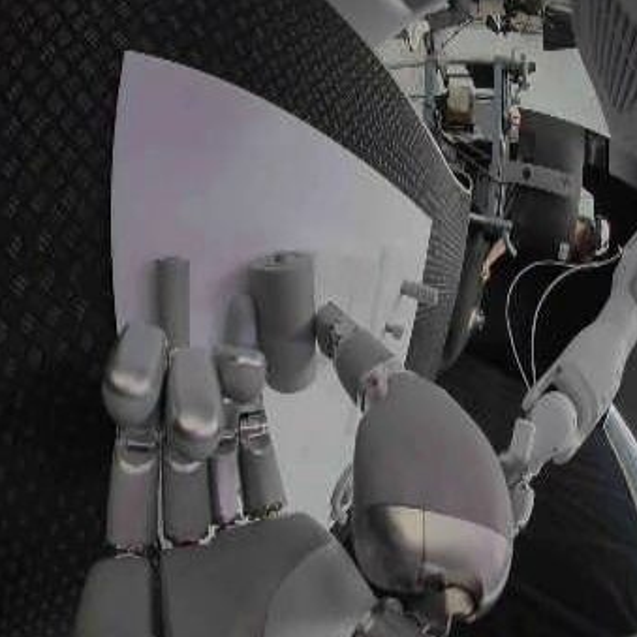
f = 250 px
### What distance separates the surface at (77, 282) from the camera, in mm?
71 mm

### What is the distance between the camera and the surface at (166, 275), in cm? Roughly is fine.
9 cm

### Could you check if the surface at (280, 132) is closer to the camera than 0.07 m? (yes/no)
No

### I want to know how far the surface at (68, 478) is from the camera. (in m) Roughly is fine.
0.07 m

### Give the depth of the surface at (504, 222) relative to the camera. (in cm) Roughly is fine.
97 cm

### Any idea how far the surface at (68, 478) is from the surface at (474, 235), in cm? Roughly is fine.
160 cm

